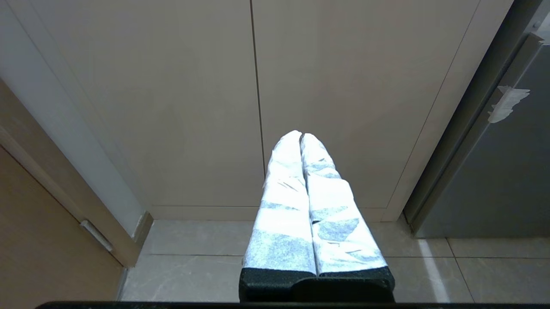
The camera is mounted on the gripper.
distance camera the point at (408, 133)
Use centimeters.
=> 81.8
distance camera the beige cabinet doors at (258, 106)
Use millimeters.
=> 760
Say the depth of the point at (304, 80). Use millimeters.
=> 700
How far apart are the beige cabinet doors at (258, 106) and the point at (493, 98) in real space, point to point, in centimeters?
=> 57.0
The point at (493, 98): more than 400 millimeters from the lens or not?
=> yes
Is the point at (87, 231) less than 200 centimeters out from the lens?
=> yes
